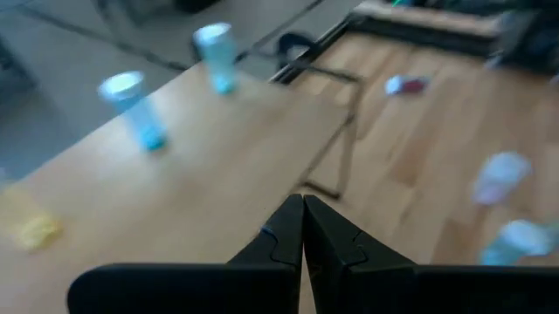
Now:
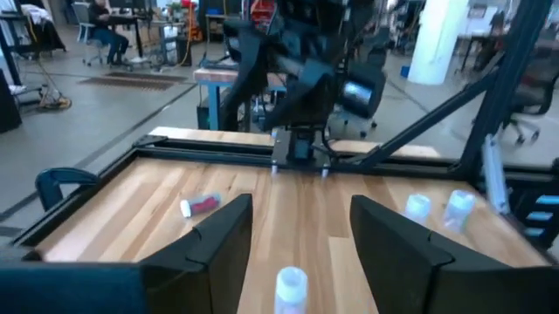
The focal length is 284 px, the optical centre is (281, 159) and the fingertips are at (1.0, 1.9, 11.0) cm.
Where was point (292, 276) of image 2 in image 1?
[507, 160]
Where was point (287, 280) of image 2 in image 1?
[502, 162]
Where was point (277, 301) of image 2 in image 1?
[478, 190]
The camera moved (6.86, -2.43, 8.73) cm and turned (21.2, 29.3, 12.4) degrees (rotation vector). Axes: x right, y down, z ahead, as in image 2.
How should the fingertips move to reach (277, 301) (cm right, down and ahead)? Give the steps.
In image 1: (478, 190)
Lens distortion: small
Without the rotation = (478, 190) rotated by (-21.2, -29.3, -12.4) degrees = (328, 264)
Shift in x = 328 - 277 = 51 px
Pixels from centre = 328 - 281 = 47 px
Depth = (focal length × move right - pixels from centre × move ahead) / shift = (284 × 6.86 - 47 × 8.73) / 51 = (1948.24 - 410.31) / 51 = 1537.93 / 51 = 30.2 cm
Right of the camera = (x - centre x) × depth / focal length = (277 - 281) × 30.2 / 284 = -0.4 cm
Down from the camera = (y - centre y) × depth / focal length = (301 - 159) × 30.2 / 284 = 15.1 cm
From the fingertips = (right, down, depth) - fingertips = (-0.4, 15.1, 30.2) - (1.0, 1.9, 11.0) = (-1.4, 13.2, 19.2) cm
Would closing now pinch that exact spot? no
